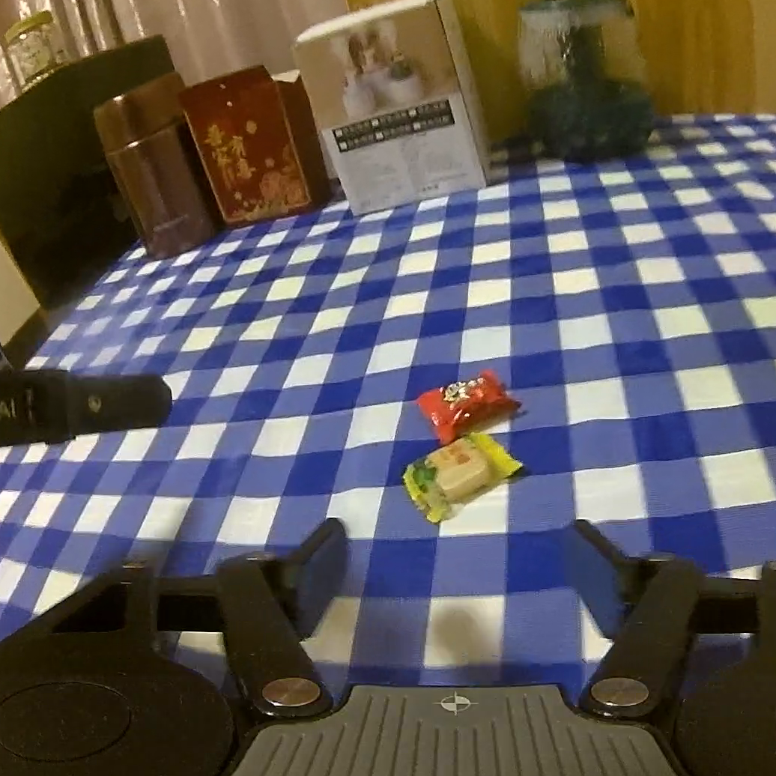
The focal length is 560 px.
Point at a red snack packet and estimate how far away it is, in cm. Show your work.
Position in the image: (467, 404)
Endpoints: (429, 421), (505, 388)
Apparent span = sqrt((505 - 429)**2 + (421 - 388)**2) = 83 px
True span ~ 3.9 cm
Depth = focal length * true span / apparent span = 560 * 3.9 / 83 = 26.3 cm
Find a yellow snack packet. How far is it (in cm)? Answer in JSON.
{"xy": [462, 476], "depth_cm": 22.8}
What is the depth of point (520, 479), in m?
0.232
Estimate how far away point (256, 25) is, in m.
1.167
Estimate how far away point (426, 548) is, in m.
0.216
